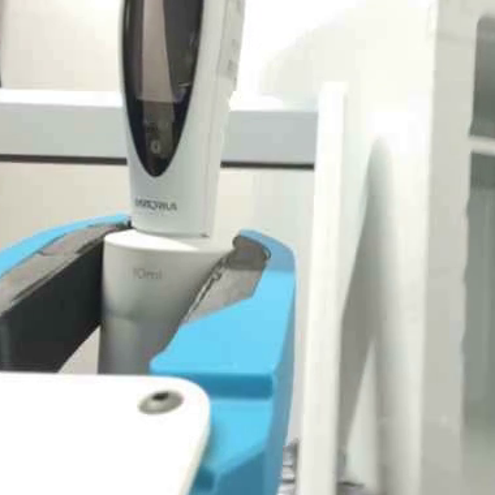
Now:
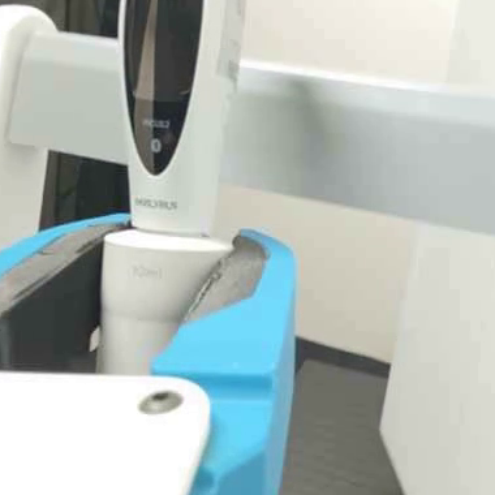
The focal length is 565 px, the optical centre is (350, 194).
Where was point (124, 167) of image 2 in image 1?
out of view
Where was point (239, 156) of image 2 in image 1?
[114, 143]
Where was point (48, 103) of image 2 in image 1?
out of view
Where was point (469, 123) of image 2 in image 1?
[244, 110]
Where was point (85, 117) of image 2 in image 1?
[7, 133]
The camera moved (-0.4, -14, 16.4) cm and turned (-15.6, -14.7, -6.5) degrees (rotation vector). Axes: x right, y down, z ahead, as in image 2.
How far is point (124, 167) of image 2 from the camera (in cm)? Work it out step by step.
In image 1: out of view, so can't triangulate
Estimated depth: about 112.3 cm
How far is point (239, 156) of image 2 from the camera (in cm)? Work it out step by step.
In image 1: (114, 143)
Lens distortion: small
With the camera's turn undone = (114, 143) rotated by (15.6, 14.7, 6.5) degrees = (277, -30)
Disparity in y = -30 - 156 = -186 px
Pixels from centre = -30 - 194 = -224 px
Depth = (focal length * move down - pixels from centre * move ahead) / disparity = (565 * (-14) - (-224) * 16.4) / (-186) = (-7910 - (-3673.6)) / (-186) = -4236.4 / (-186) = 22.8 cm
